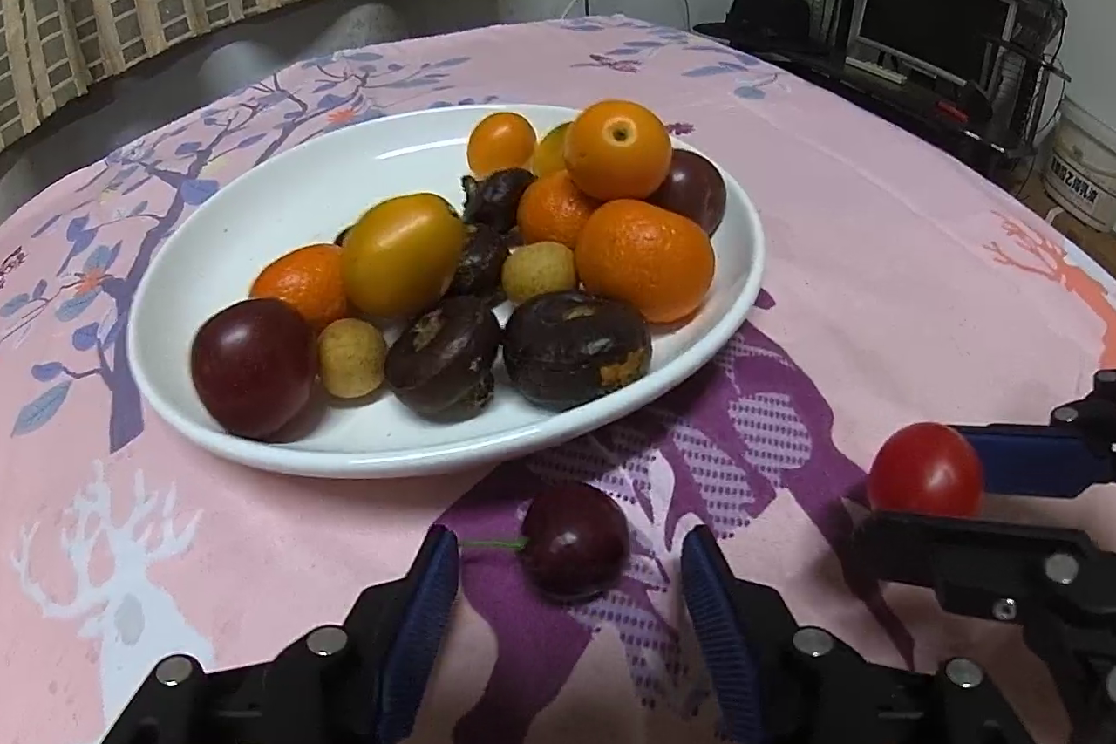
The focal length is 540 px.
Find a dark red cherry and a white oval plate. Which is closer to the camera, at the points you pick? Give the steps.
Dark red cherry: at (576, 540), depth ≈ 11.5 cm
White oval plate: at (297, 200), depth ≈ 24.2 cm
Comparison: 11.5 < 24.2
Closer to the camera: dark red cherry
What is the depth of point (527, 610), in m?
0.127
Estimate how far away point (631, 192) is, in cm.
16.8
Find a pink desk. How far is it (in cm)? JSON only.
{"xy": [881, 269], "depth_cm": 22.0}
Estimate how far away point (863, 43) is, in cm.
106.1
